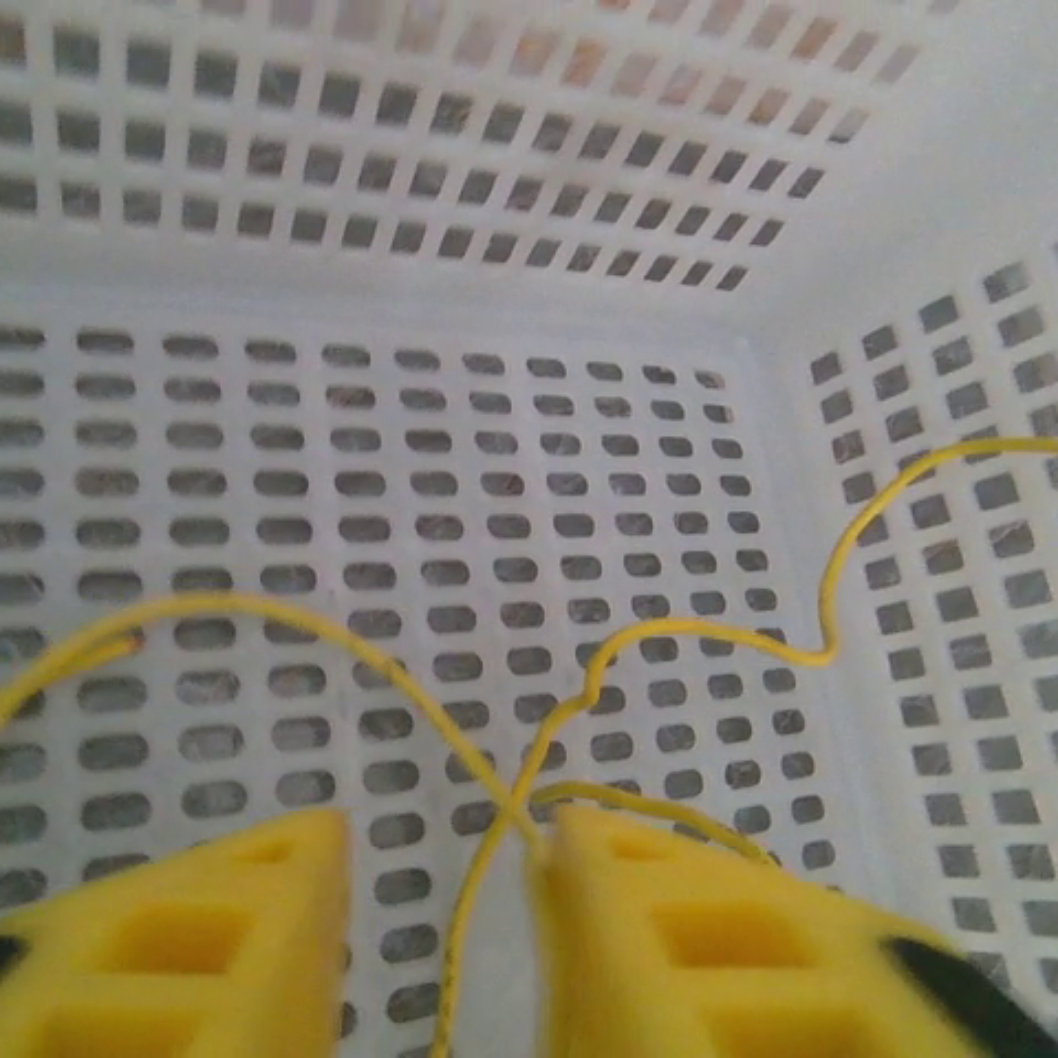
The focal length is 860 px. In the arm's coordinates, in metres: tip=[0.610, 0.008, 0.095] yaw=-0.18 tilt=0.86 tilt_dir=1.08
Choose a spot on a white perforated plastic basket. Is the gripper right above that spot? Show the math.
White perforated plastic basket: pixel (497, 331)
Spot straight below the gripper: (330, 844)
Offset right in the image ≈ 0.032 m
Offset up in the image ≈ 0.109 m
Image right, in the arm's axes = (cos(yaw), sin(yaw)) = (cos(-0.18), sin(-0.18)) = (0.984, -0.179)
Image up, in the arm's axes = (-sin(yaw), cos(yaw)) = (0.179, 0.984)
Move = offset right · image right + offset up · image up = 0.032 · (0.984, -0.179) + 0.109 · (0.179, 0.984) = (0.051, 0.102) m
Target = tip + move = (0.610, 0.008) + (0.051, 0.102) = (0.661, 0.110) m
Length of the move = √(0.051² + 0.102²) = 0.114 m
Lined up (within 0.02 m)? 0.114 ≥ 0.02, so no
